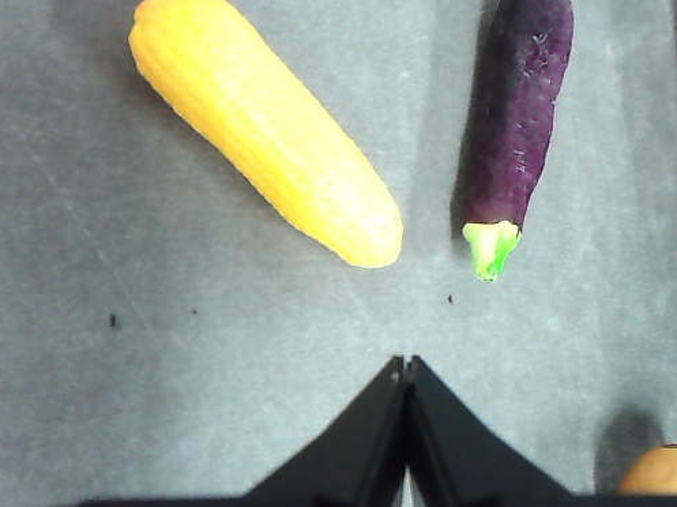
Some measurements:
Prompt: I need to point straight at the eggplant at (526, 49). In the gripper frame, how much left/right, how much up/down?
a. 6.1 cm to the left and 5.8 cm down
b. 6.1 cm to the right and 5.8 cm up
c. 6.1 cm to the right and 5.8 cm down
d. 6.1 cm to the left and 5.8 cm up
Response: b

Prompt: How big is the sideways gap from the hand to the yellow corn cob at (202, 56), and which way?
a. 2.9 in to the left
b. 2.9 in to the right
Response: a

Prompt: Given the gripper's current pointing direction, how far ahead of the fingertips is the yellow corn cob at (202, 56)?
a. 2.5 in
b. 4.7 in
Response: b

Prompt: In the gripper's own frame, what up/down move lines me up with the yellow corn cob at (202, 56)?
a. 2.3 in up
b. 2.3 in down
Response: a

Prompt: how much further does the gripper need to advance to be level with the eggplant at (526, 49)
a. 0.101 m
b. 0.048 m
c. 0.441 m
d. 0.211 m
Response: d

